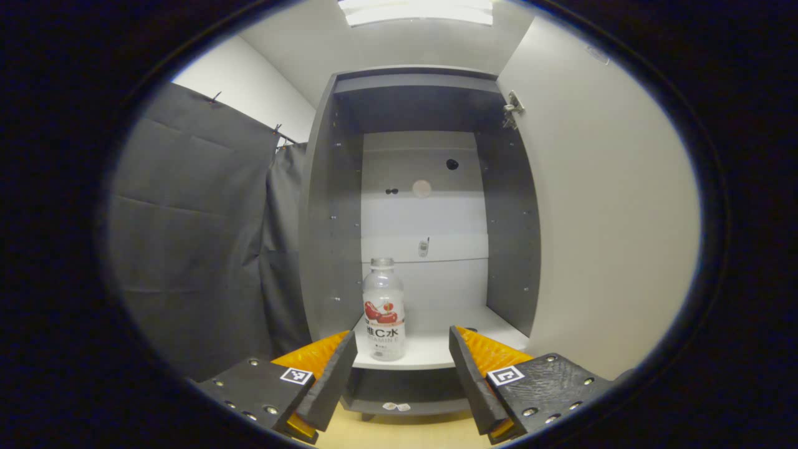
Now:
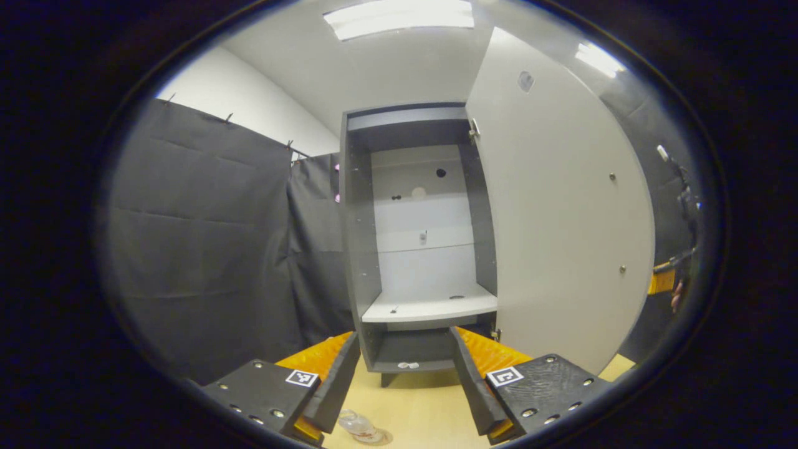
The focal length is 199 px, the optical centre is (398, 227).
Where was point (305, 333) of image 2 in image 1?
[278, 342]
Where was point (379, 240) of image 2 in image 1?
[365, 246]
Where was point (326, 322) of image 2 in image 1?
[300, 331]
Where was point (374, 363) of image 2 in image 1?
[352, 402]
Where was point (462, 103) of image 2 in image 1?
[494, 76]
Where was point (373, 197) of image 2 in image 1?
[361, 189]
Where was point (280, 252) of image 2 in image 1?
[251, 249]
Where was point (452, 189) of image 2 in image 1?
[465, 187]
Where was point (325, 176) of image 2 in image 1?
[306, 161]
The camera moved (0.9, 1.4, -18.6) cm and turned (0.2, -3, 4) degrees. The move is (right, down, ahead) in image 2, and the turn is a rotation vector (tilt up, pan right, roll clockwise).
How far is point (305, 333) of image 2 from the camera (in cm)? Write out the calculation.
Same point in image 1: (278, 342)
Lens distortion: too large to triangulate
Estimated depth ≈ 101.4 cm
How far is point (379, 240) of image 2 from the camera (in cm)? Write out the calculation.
Same point in image 1: (365, 246)
Lens distortion: small
Without the rotation = (365, 246) rotated by (-0.2, 3, -4) degrees = (377, 248)
Parallax in y = 248 − 240 = 8 px, too small to triangulate
Estimated depth ≈ 74.1 cm
